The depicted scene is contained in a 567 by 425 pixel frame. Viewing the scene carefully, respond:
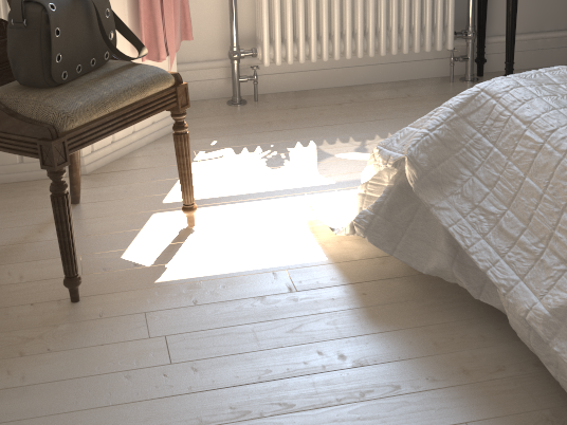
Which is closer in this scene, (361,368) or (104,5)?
(361,368)

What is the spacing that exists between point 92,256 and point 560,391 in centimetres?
122

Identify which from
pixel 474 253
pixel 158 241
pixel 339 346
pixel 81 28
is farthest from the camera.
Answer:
pixel 158 241

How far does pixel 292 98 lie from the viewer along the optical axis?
371 centimetres

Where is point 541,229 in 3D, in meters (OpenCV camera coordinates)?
(0.51, 0.03, 1.88)

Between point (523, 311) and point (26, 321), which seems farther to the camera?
point (26, 321)

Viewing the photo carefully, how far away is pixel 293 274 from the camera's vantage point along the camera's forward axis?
2429 millimetres

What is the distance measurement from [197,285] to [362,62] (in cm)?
173

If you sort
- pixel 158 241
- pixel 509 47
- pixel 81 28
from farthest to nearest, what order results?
pixel 509 47
pixel 158 241
pixel 81 28

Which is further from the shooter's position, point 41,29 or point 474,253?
point 41,29

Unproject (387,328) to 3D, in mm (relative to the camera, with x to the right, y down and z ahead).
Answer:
(235, 256, 2198)

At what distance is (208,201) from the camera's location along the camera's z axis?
2839mm

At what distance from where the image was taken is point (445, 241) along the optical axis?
7.20ft

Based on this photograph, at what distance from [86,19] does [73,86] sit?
0.18 m

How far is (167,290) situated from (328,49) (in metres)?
1.55

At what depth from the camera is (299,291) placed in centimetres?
235

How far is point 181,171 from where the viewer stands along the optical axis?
261 centimetres

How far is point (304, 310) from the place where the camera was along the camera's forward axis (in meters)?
2.27

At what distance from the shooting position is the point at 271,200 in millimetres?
2838

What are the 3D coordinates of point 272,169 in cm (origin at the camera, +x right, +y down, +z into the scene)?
(-4, -14, 305)

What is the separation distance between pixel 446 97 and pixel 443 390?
1.90m

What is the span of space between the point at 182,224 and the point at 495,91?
990 millimetres

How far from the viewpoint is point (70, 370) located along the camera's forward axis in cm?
207
